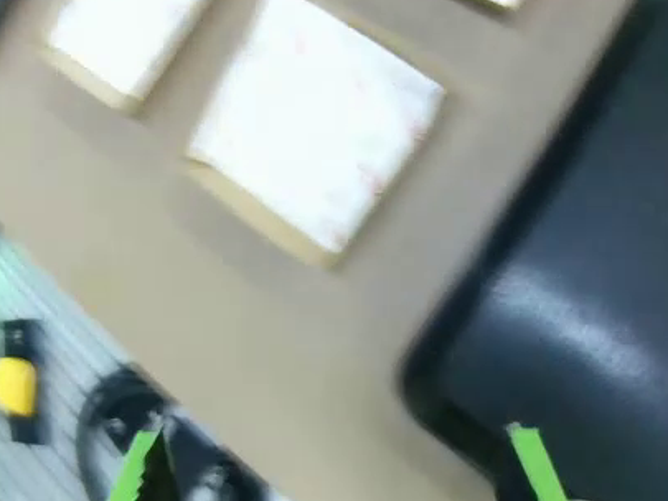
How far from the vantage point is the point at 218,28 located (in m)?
0.430

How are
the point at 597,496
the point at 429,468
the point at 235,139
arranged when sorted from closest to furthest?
1. the point at 597,496
2. the point at 429,468
3. the point at 235,139

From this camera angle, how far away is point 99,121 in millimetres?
457

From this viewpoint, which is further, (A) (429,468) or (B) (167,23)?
(B) (167,23)

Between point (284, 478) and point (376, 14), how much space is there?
0.327m

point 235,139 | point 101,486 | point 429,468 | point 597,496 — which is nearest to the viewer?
point 597,496

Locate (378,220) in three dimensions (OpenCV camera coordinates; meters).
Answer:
(0.029, -0.020, 0.383)

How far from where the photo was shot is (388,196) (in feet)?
1.255

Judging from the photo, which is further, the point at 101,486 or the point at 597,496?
the point at 101,486

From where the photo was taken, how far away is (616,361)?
325 mm

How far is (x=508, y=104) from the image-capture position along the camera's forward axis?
364 mm

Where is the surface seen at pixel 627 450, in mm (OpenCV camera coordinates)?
(178, 119, 317)

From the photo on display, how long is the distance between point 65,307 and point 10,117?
9.25 inches

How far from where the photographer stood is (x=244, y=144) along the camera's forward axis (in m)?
0.414

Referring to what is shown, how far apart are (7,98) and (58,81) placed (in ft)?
0.222

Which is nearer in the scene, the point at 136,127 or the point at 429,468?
the point at 429,468

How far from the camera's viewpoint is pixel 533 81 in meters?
0.360

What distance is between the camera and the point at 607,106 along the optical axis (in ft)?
1.114

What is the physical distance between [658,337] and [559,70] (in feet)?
0.583

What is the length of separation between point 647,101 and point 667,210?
70 mm

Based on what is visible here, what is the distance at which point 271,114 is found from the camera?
1.344 ft

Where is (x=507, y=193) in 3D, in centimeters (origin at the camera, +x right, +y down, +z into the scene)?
(10.7, -3.6, 36.0)

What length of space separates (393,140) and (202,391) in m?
0.219
